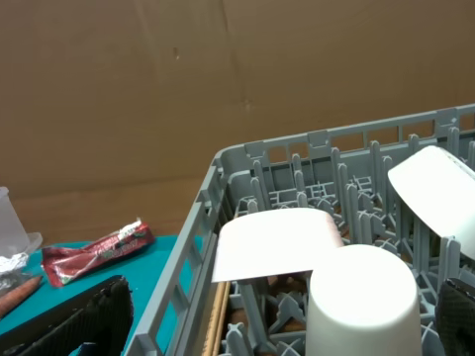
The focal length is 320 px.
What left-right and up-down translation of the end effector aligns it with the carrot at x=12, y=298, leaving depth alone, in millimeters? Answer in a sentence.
To center the carrot at x=12, y=298 on the tool axis, the gripper moves 324 mm left and 218 mm down.
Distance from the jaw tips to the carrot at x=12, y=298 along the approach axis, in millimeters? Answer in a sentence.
The axial distance from the jaws to the carrot at x=12, y=298 is 210 mm.
